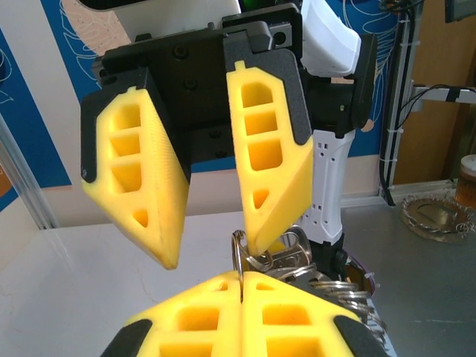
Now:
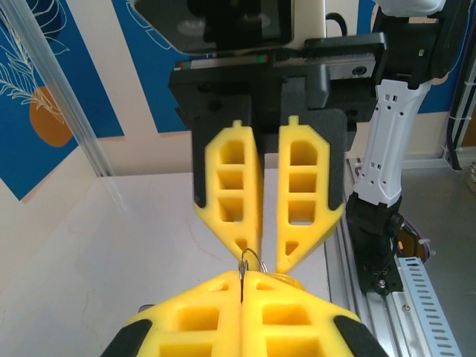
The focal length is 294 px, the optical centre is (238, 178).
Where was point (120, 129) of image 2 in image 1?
[67, 177]
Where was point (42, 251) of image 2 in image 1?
out of view
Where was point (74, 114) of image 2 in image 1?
[14, 163]
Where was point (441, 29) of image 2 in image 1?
[355, 88]
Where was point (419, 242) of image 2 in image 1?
[365, 276]
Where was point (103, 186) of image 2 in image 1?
[46, 239]
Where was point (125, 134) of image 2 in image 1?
[72, 184]
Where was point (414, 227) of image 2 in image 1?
[359, 262]
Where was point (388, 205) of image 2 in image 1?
[332, 243]
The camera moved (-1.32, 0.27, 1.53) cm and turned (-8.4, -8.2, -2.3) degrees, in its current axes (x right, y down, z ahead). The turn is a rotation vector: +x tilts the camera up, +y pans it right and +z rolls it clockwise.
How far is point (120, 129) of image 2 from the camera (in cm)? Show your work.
Same point in image 1: (67, 177)
Lens distortion: small
With the camera's turn undone = (67, 177) rotated by (8.4, 8.2, 2.3) degrees = (119, 129)
Parallax in x = 119 − 120 = -1 px, too small to triangulate
Depth ≈ 87.9 cm
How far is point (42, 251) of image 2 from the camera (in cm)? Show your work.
Same point in image 1: out of view, so can't triangulate
Depth ≈ 72.5 cm
